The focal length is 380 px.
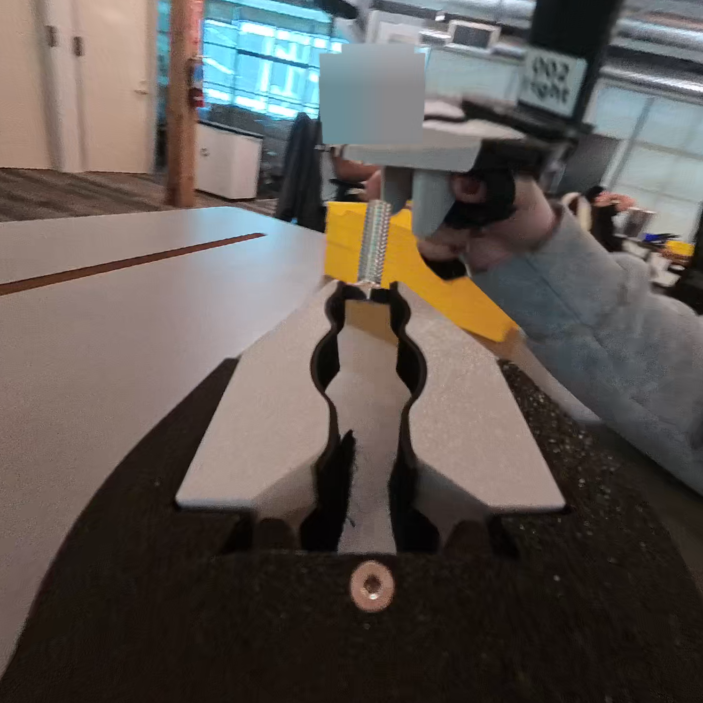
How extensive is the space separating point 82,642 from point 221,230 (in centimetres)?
66.5

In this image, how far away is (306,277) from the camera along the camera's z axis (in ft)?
1.73

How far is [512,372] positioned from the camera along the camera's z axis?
9.0cm

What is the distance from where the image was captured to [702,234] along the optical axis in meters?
1.91

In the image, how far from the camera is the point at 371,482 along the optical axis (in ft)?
0.74

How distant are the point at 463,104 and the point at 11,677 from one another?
0.27m

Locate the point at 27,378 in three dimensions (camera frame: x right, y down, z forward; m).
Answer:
(-0.194, 0.014, 0.239)

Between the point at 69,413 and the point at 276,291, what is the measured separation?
26.4 cm

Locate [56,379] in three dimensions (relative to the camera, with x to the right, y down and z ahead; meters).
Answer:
(-0.181, 0.015, 0.245)

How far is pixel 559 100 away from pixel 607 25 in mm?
40

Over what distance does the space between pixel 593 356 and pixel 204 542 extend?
299 millimetres

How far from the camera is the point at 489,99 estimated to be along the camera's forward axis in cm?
21.8

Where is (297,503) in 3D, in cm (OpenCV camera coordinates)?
(-0.9, 2.7, 7.2)

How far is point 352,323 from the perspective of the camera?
0.42 m

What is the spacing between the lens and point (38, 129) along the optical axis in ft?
11.26

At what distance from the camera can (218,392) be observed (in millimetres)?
87

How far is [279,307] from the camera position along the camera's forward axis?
41.5 cm
